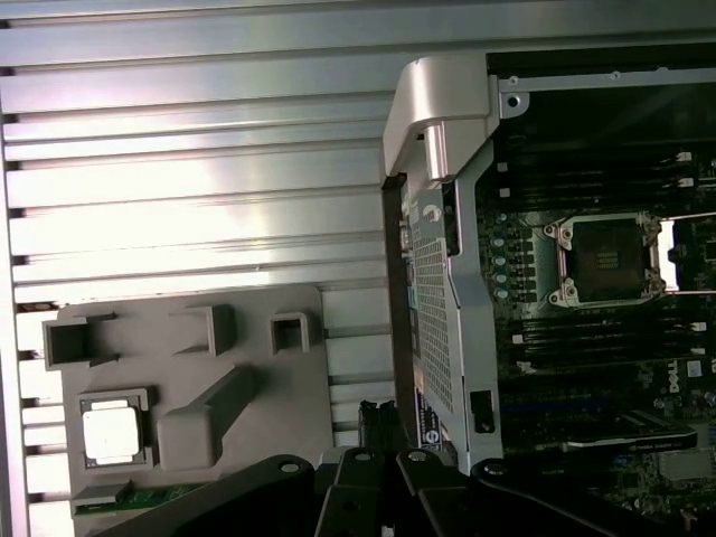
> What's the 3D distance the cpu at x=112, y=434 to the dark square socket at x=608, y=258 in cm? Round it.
42 centimeters
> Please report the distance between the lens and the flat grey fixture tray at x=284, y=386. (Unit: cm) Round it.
37 centimeters
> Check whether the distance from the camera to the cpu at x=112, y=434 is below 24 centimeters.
nope
